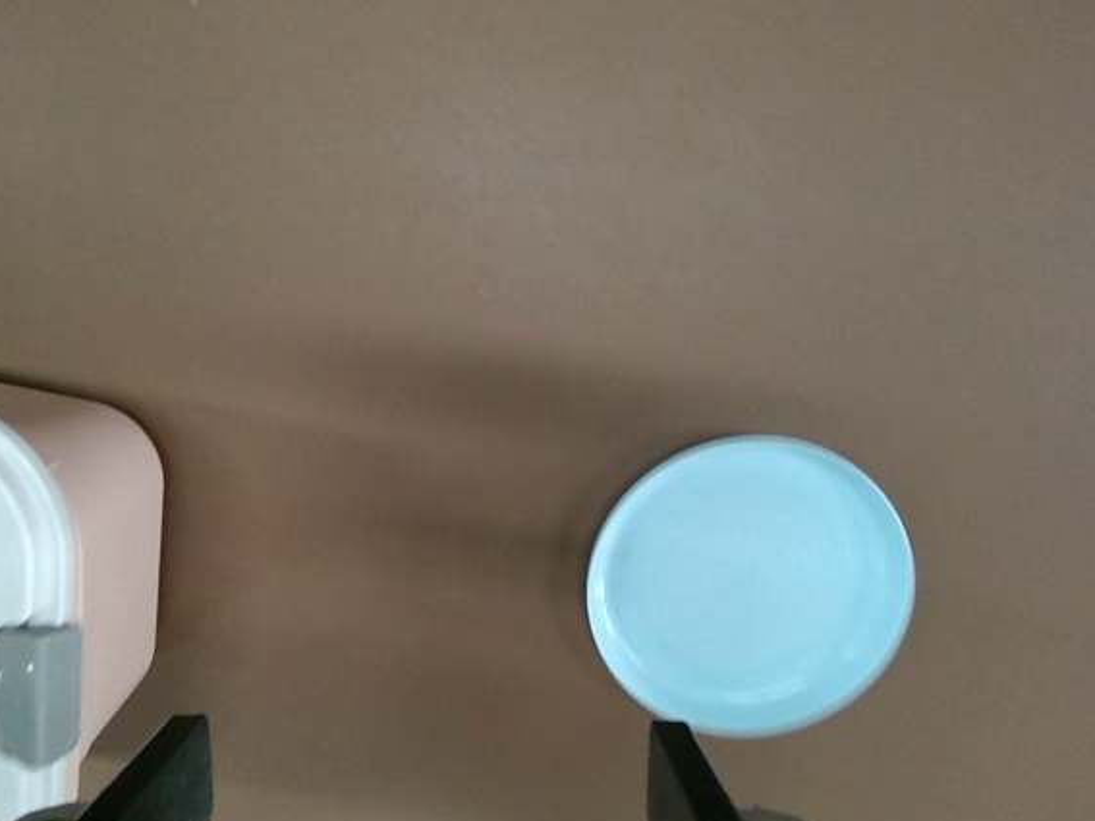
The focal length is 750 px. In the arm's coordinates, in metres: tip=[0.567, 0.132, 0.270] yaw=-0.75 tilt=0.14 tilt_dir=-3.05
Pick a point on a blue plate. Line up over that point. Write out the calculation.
Blue plate: at (750, 580)
Where the gripper would land: (508, 463)
Gap right in the picture: about 0.144 m
Gap up in the picture: about -0.071 m
Picture right, in the arm's axes = (cos(yaw), sin(yaw)) = (cos(-0.75), sin(-0.75)) = (0.732, -0.682)
Picture up, in the arm's axes = (-sin(yaw), cos(yaw)) = (0.682, 0.732)
Move = gap right * picture right + gap up * picture up = 0.144 * (0.732, -0.682) + (-0.071) * (0.682, 0.732) = (0.057, -0.150) m
Target = tip + move = (0.567, 0.132) + (0.057, -0.150) = (0.624, -0.018) m
Length of the move = sqrt(0.057^2 + (-0.150)^2) = 0.160 m
Lined up to begin with (within 0.02 m)? 0.160 >= 0.02, so no
